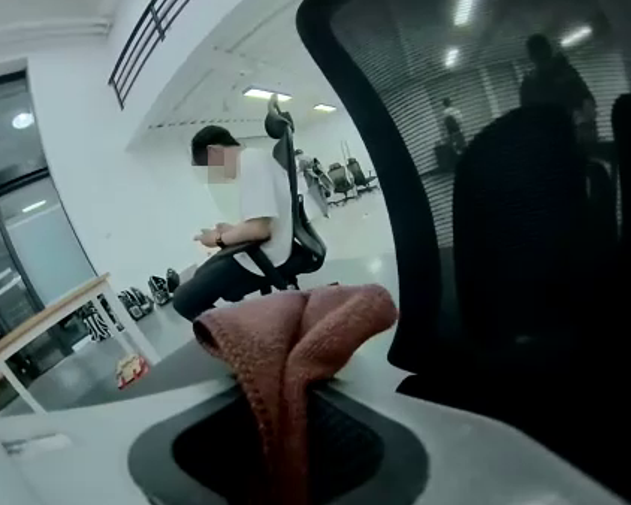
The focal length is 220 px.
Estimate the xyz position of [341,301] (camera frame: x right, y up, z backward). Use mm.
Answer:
(12, -22, -101)

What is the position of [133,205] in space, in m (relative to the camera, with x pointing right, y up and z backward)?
(-2.626, 0.729, -2.661)

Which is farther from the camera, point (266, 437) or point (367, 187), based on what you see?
point (367, 187)

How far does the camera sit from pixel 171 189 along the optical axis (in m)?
3.187

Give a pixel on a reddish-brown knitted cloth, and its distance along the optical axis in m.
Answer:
(307, 324), 0.098 m

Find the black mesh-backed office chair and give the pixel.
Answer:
(522, 130)

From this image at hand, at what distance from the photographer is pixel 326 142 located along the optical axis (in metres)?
6.003

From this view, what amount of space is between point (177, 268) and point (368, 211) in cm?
344.4

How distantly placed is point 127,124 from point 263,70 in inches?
82.74

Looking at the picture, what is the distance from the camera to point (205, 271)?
949 mm

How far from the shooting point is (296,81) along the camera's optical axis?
11.276 ft

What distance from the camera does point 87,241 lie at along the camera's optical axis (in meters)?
2.115

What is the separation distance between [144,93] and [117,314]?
274.3cm

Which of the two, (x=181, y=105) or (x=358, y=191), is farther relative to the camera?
(x=358, y=191)

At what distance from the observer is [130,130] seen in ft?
7.704

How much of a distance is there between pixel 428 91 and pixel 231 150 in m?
0.865

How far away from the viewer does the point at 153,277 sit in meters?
2.480

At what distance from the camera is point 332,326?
3.70 inches
